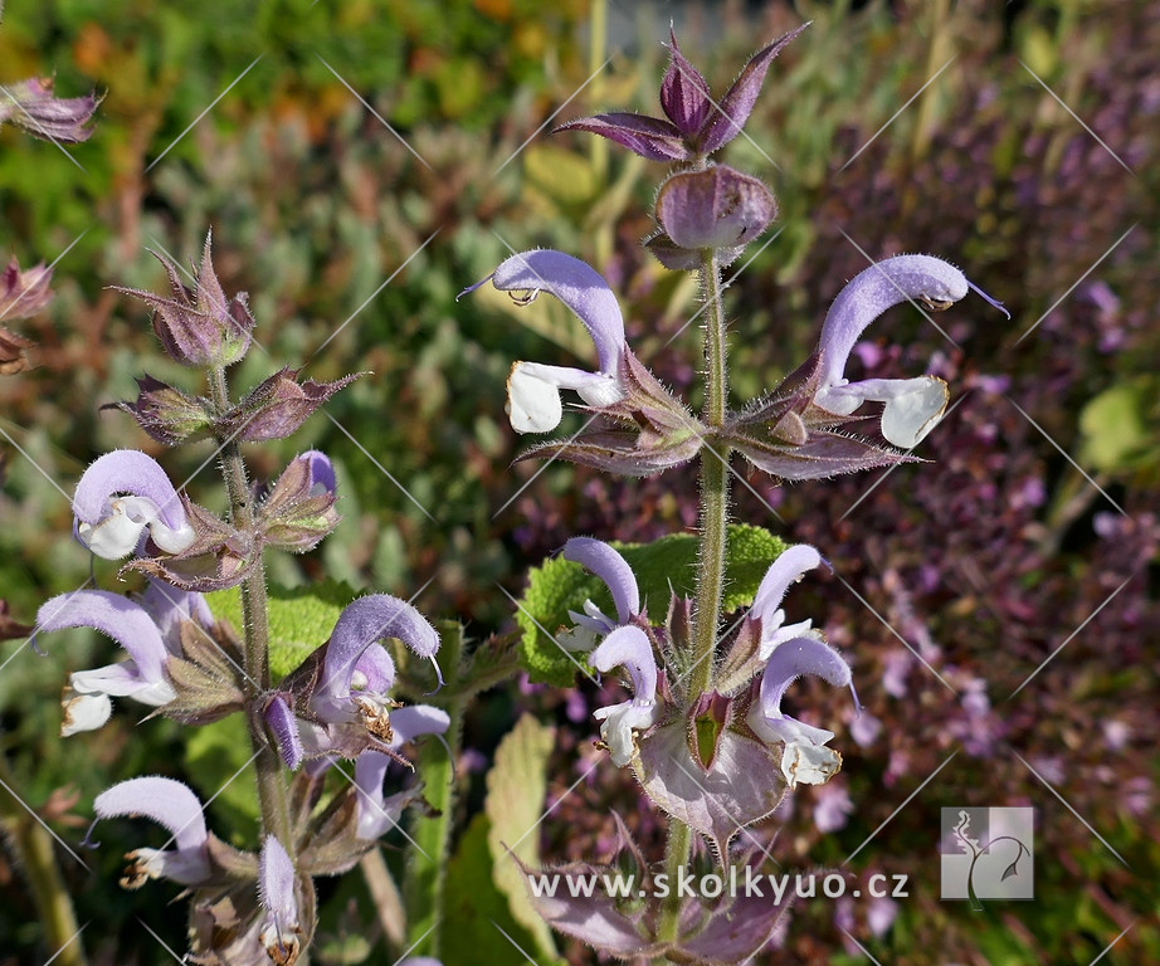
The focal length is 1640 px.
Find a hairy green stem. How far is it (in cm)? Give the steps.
Location: (703, 562)
Opposite edges: (668, 940), (713, 255)
Apparent size = √((713 - 668)² + (940 - 255)²) = 686 px
Real size ≈ 10.5 cm
Depth = focal length · real size / apparent size = 1640 · 10.5 / 686 = 25.1 cm
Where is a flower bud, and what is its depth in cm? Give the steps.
Location: (278, 406)
Opposite edges: (219, 433), (360, 372)
Apparent size = √((360 - 219)² + (433 - 372)²) = 154 px
Real size ≈ 2.3 cm
Depth = focal length · real size / apparent size = 1640 · 2.3 / 154 = 24.5 cm
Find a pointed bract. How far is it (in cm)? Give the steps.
Location: (199, 317)
Opposite edges: (154, 253), (240, 357)
Apparent size = √((240 - 154)² + (357 - 253)²) = 135 px
Real size ≈ 2.0 cm
Depth = focal length · real size / apparent size = 1640 · 2.0 / 135 = 24.3 cm
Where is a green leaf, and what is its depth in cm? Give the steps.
Location: (652, 584)
Opposite edges: (521, 629), (780, 538)
Apparent size = √((780 - 521)² + (629 - 538)²) = 275 px
Real size ≈ 4.6 cm
Depth = focal length · real size / apparent size = 1640 · 4.6 / 275 = 27.4 cm
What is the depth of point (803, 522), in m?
0.396
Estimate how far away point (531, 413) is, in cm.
23.6
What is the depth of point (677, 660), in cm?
25.9
